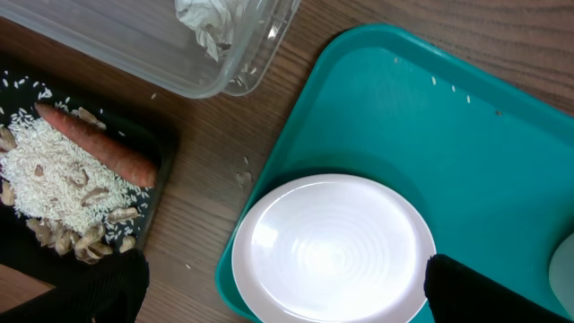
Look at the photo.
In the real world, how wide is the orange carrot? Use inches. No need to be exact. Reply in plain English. A grasp on the orange carrot requires a jaw opening of about 1 in.
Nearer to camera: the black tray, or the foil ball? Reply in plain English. In the depth comparison of the black tray and the foil ball, the closer one is the foil ball.
